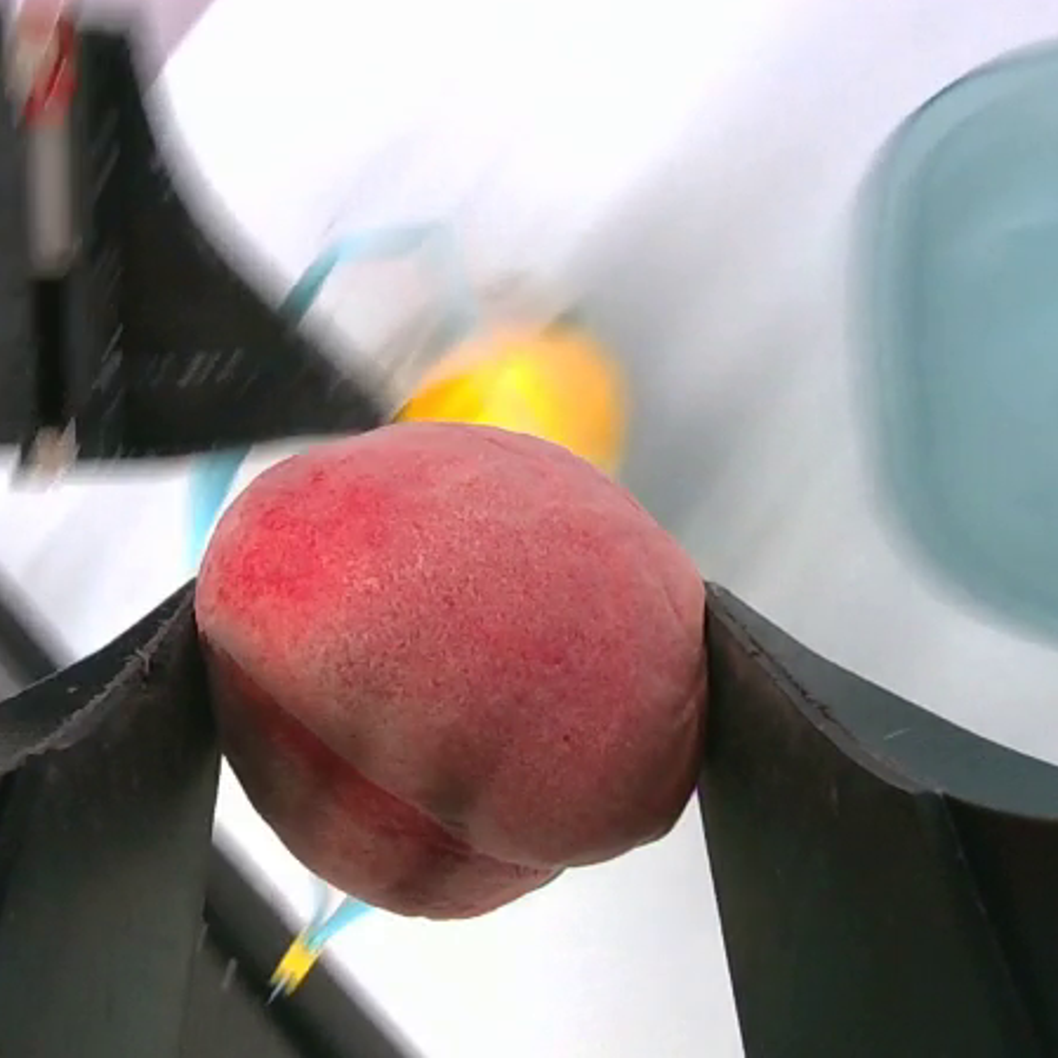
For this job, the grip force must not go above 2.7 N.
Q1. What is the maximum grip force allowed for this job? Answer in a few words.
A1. 2.7 N

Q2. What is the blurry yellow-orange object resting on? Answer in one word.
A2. Table

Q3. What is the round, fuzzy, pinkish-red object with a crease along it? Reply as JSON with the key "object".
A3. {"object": "peach"}

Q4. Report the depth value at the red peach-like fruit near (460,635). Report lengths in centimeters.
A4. 10.6 cm

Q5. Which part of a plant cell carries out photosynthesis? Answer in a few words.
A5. The chloroplast

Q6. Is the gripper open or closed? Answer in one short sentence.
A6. The gripper is partly closed, with its fingers gripping an object.

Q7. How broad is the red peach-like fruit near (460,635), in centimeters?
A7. 6.6 cm

